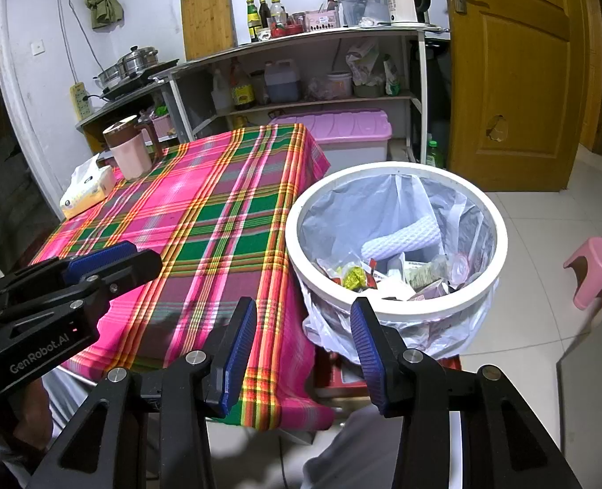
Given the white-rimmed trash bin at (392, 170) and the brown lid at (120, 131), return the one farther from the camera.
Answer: The brown lid
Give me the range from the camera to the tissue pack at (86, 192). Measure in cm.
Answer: 45 centimetres
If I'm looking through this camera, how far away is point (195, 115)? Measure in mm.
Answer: 1126 millimetres
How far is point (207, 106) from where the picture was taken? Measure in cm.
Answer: 122 centimetres
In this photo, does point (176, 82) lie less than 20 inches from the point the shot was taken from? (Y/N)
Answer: N
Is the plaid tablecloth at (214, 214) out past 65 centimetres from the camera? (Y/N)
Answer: N
